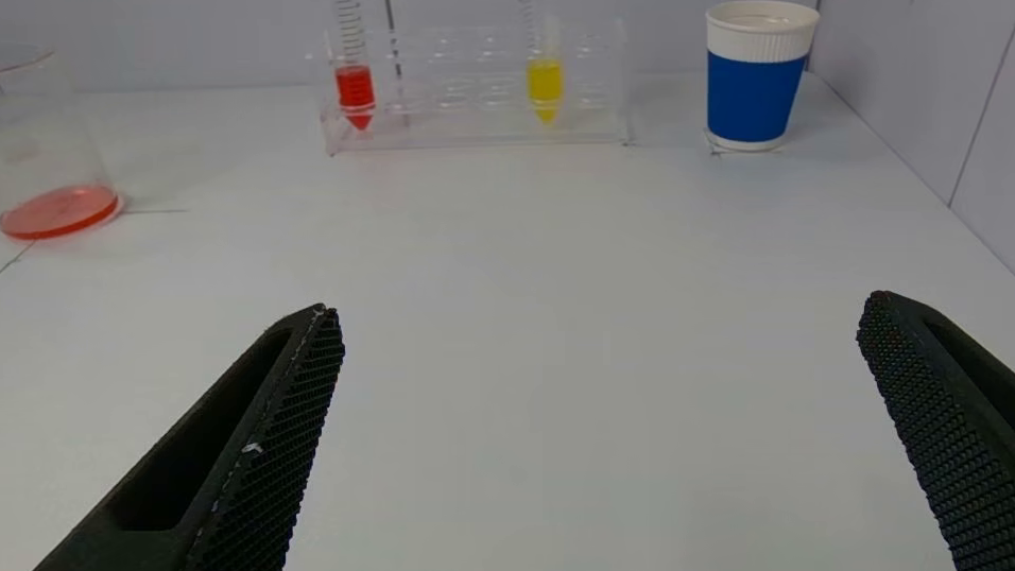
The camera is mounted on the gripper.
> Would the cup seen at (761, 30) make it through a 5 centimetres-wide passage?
No.
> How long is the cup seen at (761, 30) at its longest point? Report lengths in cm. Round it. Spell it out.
Eleven centimetres.
